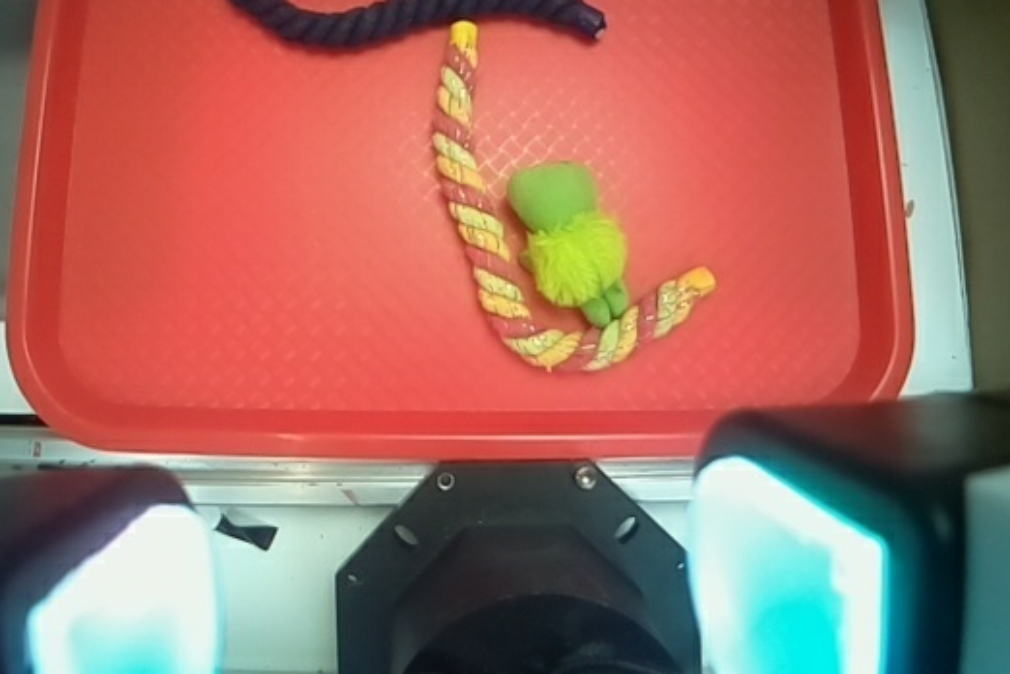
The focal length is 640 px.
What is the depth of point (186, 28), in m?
0.31
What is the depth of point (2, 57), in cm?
30.9
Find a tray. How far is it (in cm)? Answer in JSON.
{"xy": [223, 260], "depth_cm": 29.2}
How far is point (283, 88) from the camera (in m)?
0.30
